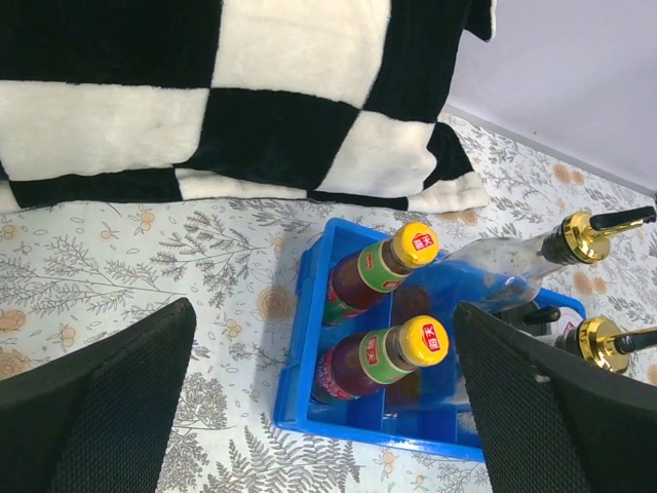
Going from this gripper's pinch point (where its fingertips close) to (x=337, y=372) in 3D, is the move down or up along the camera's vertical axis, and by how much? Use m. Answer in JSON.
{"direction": "down", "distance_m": 0.084}

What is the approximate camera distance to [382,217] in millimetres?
566

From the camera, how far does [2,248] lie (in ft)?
1.263

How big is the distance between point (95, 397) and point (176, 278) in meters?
0.366

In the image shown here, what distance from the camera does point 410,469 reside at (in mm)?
457

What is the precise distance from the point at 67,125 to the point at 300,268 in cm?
25.6

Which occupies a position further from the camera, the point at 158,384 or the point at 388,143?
the point at 388,143

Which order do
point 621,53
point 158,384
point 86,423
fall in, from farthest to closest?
point 621,53 → point 158,384 → point 86,423

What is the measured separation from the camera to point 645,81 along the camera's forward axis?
651 mm

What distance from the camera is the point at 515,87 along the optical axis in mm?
680

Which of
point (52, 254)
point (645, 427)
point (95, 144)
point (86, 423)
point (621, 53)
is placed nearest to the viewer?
point (645, 427)

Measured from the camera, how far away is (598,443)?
0.070 metres

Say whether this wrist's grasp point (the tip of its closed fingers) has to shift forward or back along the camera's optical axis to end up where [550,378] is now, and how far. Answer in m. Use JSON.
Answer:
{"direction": "back", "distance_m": 0.064}

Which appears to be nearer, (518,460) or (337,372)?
(518,460)

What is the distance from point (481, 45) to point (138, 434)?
0.664 m

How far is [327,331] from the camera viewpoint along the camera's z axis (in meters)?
0.461

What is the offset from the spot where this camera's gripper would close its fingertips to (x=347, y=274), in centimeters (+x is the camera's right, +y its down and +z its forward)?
(1.8, 0.4, 23.5)

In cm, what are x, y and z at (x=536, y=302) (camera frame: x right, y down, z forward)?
(24.3, 6.5, 51.1)

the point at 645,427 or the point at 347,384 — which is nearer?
the point at 645,427

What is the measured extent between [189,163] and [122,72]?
138 millimetres

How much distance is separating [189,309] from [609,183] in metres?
0.885

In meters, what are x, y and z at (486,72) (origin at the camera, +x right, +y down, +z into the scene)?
(0.236, -0.261, 0.658)

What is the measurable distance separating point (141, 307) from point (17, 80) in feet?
0.682

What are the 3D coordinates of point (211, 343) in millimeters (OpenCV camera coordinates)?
(-113, 94, 425)

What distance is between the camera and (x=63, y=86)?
30.8 centimetres

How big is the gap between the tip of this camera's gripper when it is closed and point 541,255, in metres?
0.222

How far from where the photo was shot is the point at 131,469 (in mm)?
100
